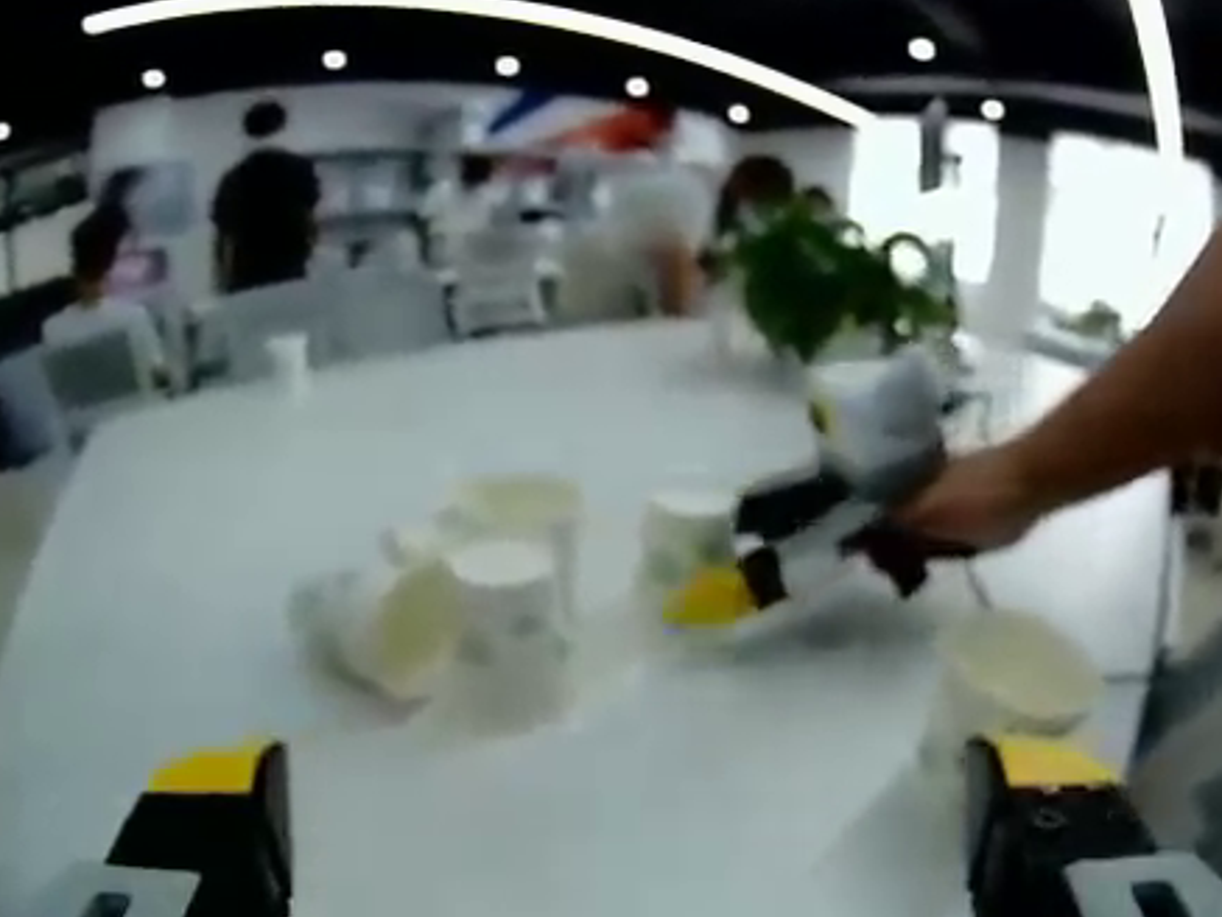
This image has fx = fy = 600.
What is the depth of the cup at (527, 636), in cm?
28.4
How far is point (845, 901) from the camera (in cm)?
18.4
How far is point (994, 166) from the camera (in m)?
4.104
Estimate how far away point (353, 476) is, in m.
0.569
